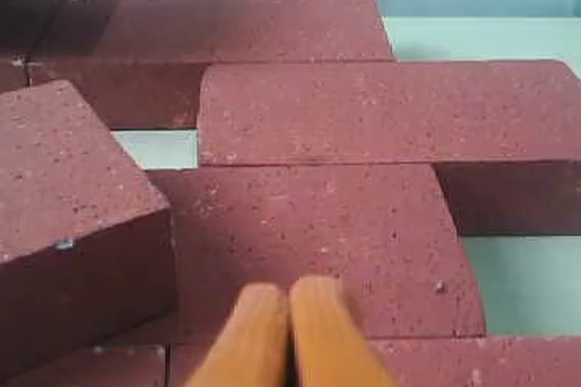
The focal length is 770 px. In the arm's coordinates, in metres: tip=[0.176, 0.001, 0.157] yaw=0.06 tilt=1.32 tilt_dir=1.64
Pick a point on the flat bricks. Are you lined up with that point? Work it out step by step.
Flat bricks: pixel (323, 246)
Where the gripper would land if lowered vertically: below the picture
Error right in the picture ≈ 0.012 m
Error up in the picture ≈ 0.173 m
Picture right, in the arm's axes = (cos(yaw), sin(yaw)) = (cos(0.06), sin(0.06)) = (0.998, 0.060)
Picture up, in the arm's axes = (-sin(yaw), cos(yaw)) = (-0.060, 0.998)
Move = error right × picture right + error up × picture up = 0.012 × (0.998, 0.060) + 0.173 × (-0.060, 0.998) = (0.002, 0.173) m
Target = tip + move = (0.176, 0.001) + (0.002, 0.173) = (0.178, 0.174) m
Distance to move = √(0.002² + 0.173²) = 0.173 m
Lined up (within 0.02 m)? 0.173 ≥ 0.02, so no
